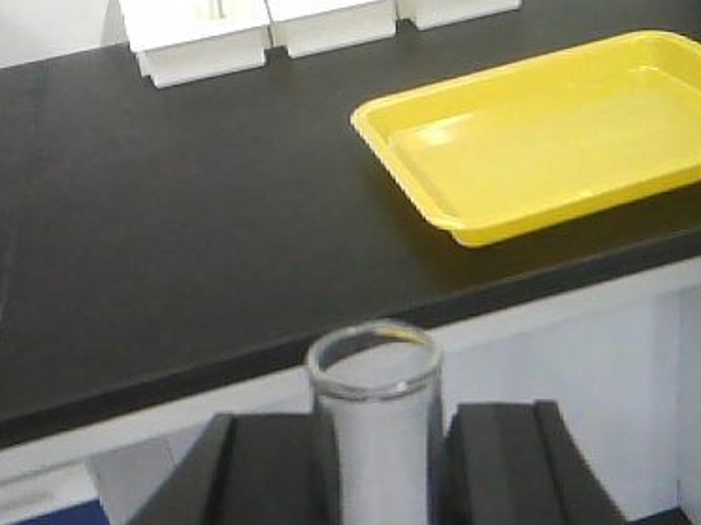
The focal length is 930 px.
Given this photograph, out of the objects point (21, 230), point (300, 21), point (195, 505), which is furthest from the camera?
point (300, 21)

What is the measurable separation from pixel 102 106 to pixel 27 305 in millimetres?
401

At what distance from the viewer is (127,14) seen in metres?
1.044

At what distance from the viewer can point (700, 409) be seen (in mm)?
1227

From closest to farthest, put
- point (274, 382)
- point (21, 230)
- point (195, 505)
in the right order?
point (195, 505)
point (274, 382)
point (21, 230)

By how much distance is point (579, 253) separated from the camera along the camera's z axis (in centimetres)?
66.3

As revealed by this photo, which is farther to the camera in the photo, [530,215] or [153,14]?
[153,14]

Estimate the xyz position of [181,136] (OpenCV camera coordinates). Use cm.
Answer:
(-17.1, -12.9, 95.4)

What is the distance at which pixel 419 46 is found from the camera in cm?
106.7

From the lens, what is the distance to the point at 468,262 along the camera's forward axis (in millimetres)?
677

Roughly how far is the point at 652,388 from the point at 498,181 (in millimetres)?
628

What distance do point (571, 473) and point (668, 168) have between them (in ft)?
2.059

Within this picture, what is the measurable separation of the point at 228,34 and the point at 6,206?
328 mm

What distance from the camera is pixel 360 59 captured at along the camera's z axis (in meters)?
1.061

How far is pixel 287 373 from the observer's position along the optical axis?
648 mm

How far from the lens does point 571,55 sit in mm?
888

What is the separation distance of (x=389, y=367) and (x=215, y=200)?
72.7 cm

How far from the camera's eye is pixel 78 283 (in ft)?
2.442

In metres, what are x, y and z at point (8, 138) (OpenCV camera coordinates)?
(-0.370, -0.136, 1.025)

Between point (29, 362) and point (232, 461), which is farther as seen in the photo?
point (29, 362)

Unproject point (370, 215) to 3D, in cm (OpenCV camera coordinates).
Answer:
(1.7, -3.8, 75.5)

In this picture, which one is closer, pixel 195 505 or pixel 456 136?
pixel 195 505

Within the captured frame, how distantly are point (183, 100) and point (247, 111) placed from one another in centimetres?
9.8
